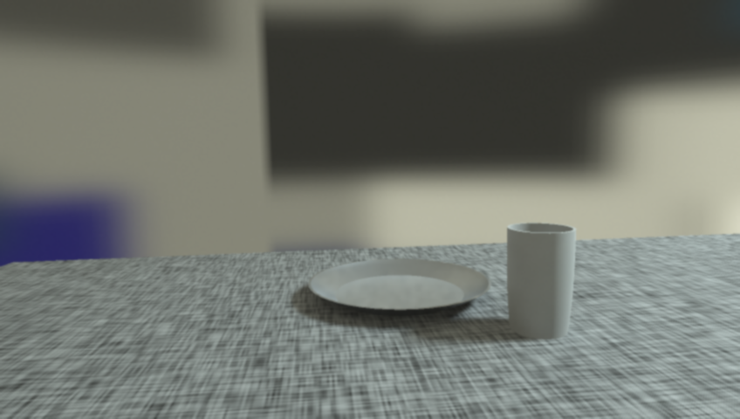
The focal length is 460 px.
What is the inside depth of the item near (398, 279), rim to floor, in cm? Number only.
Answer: 1.4
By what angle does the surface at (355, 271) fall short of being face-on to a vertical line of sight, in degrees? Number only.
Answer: 29
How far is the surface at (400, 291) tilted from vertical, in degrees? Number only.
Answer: 90
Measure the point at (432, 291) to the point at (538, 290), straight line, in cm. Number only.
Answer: 14.2
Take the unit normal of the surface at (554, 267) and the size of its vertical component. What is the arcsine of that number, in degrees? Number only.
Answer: 1
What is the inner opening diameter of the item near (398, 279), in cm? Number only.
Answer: 18.1
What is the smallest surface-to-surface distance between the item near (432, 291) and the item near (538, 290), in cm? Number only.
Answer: 3.0
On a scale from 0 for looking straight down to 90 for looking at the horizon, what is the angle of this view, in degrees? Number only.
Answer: 83
